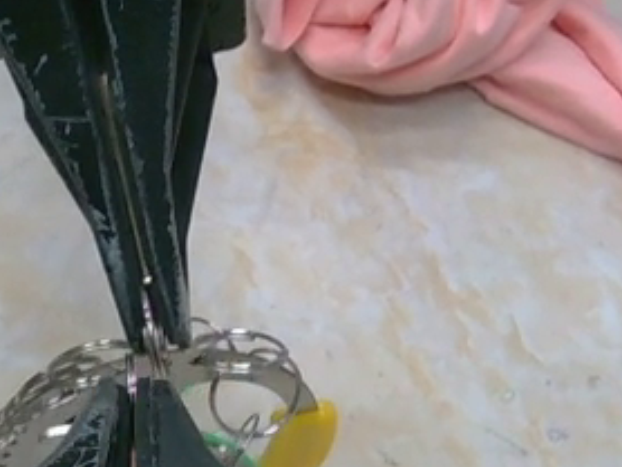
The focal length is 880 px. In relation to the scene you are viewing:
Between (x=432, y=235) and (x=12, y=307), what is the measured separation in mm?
199

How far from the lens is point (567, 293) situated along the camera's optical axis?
434 millimetres

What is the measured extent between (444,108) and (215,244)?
16.6 centimetres

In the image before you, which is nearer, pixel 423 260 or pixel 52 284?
pixel 52 284

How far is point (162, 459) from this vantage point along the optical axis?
10.3 centimetres

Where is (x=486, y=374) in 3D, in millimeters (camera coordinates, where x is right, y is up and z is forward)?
(74, -61, 389)

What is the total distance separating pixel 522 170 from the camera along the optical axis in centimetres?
47.4

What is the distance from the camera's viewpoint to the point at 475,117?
48.6cm

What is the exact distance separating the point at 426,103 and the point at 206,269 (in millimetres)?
172

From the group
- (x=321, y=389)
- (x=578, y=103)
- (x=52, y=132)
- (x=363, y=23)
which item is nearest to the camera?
(x=52, y=132)

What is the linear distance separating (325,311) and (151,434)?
263 mm

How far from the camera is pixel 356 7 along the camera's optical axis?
439 mm

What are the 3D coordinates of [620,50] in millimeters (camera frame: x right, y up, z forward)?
(162, 97, 502)

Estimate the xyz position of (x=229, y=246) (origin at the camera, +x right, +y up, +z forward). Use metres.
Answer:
(-0.035, -0.006, 0.377)

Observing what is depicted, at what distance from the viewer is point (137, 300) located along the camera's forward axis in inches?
7.25

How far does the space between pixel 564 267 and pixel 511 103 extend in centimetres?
9.8

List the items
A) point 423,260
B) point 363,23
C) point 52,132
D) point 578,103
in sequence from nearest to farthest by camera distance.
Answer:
point 52,132
point 423,260
point 363,23
point 578,103

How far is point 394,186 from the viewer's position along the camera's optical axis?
435 millimetres

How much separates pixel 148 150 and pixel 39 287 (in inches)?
7.02

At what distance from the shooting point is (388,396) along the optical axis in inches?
14.30

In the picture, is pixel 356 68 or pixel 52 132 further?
pixel 356 68

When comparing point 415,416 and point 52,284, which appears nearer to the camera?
point 52,284

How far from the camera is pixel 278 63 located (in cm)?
45.5
